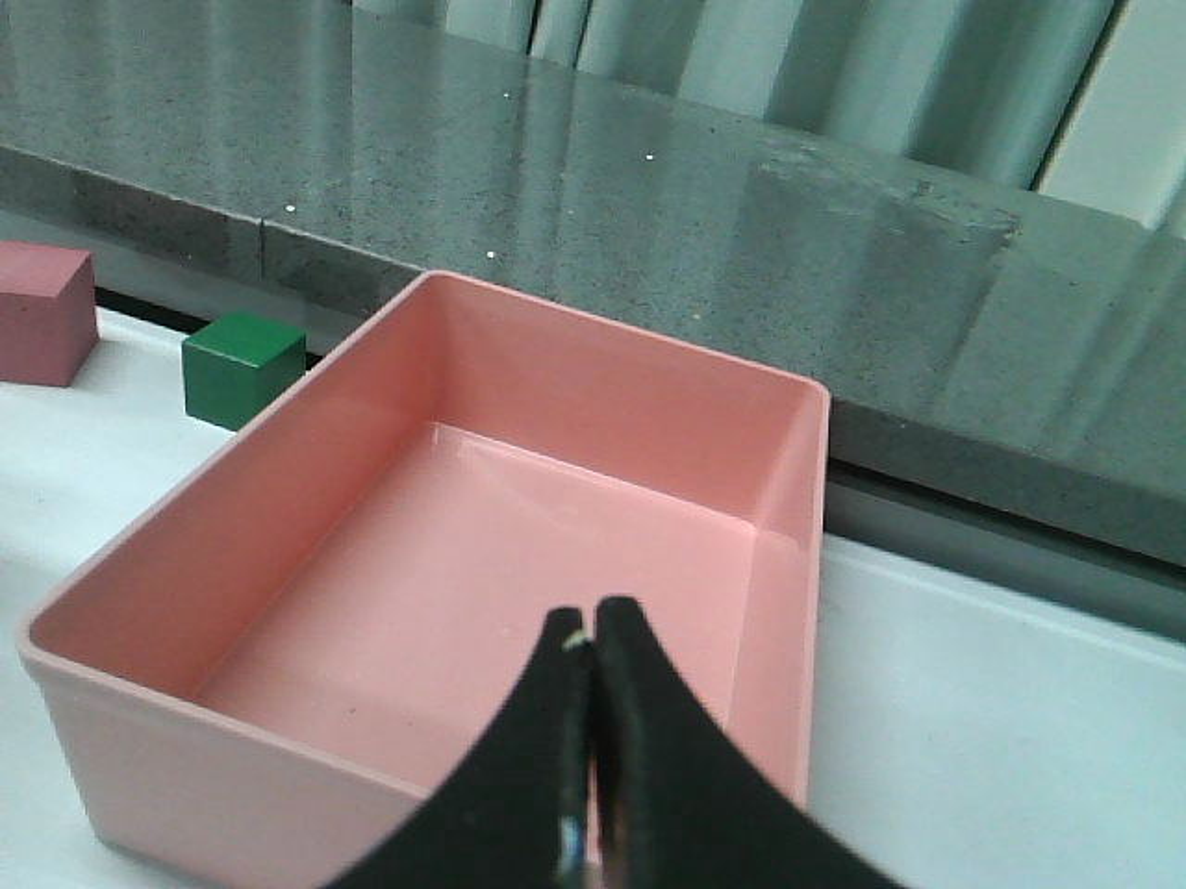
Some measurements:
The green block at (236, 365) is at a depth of fifty centimetres.
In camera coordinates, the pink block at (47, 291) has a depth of fifty centimetres.
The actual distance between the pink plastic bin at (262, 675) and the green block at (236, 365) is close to nineteen centimetres.
